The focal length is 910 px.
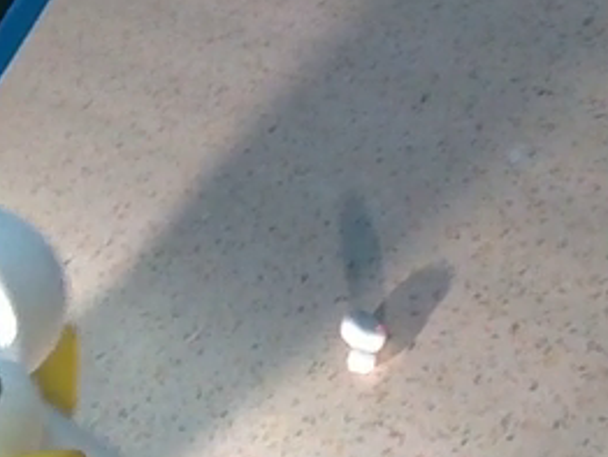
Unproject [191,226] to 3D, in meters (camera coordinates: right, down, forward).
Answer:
(-0.062, -0.002, 0.507)

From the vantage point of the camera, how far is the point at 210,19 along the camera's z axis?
576 millimetres

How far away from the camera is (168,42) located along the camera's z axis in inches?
23.30

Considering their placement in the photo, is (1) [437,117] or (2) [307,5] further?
(2) [307,5]

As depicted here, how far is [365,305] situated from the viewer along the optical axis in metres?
0.41

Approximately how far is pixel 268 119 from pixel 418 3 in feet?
0.34

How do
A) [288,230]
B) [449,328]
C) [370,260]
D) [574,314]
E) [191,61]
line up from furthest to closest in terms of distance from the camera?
[191,61] → [288,230] → [370,260] → [449,328] → [574,314]

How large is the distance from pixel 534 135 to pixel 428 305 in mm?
88

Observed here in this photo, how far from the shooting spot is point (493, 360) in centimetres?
36.7

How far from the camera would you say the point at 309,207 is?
1.508 feet

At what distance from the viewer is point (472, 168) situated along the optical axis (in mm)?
410

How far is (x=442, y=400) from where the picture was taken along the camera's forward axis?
0.37 metres

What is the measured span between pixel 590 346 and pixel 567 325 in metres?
0.01

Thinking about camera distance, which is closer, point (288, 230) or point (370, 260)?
point (370, 260)

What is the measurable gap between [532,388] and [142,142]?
0.31 meters

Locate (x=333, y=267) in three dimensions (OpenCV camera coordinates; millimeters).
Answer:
(14, 18, 435)

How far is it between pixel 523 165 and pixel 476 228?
34mm

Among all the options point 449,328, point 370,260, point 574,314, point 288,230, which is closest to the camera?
point 574,314

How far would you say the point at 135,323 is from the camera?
0.50 meters

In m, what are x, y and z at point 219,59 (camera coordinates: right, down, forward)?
(-0.052, -0.104, 0.552)

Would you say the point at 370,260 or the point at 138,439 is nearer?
the point at 370,260

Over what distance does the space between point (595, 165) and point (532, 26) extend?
3.33 inches

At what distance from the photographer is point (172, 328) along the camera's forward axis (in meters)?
0.48
